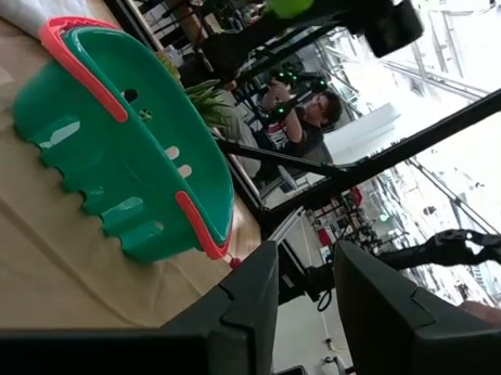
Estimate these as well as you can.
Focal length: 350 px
in-plane offset from the gripper's centerline to the basket at (105, 113) (inches; use signs: + is left and down)	[5.4, -1.0]
the basket at (105, 113) ahead of fingertips along the approach axis (inches)	6.5
